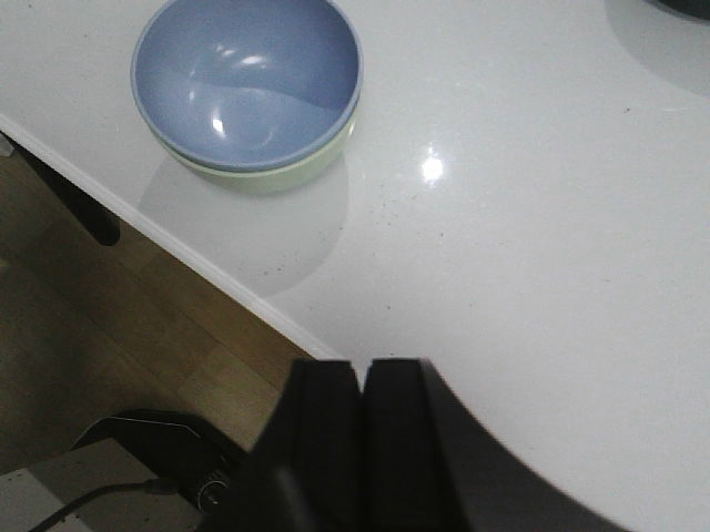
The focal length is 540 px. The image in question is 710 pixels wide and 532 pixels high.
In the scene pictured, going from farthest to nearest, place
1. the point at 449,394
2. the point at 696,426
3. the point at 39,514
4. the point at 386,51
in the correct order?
the point at 39,514, the point at 386,51, the point at 696,426, the point at 449,394

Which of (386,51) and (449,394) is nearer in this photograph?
(449,394)

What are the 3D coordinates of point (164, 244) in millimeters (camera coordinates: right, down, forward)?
(-122, -6, 358)

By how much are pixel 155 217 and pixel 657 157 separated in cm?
34.1

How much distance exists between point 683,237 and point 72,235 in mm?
1247

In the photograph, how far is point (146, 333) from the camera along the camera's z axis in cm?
116.6

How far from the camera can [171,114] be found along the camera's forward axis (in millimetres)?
341

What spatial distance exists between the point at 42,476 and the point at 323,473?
0.748m

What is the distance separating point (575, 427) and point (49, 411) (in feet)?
3.626

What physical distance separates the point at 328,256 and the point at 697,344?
22.4 centimetres

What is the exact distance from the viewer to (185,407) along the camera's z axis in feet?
3.609

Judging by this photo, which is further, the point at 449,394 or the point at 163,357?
the point at 163,357

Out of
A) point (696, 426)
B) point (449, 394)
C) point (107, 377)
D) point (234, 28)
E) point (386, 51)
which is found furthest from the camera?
point (107, 377)

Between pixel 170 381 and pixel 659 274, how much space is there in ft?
3.261

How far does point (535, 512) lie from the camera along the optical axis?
6.9cm

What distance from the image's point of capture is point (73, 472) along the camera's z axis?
0.725 m

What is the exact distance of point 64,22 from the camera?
437 mm

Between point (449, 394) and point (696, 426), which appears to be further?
point (696, 426)

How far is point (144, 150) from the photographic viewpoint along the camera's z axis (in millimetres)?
386

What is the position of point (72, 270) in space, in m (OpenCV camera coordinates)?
(-0.622, 0.040, 1.228)

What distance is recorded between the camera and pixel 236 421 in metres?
1.085

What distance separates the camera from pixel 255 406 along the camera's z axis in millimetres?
1095

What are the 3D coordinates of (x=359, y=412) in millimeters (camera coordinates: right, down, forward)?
(2, 29, 98)
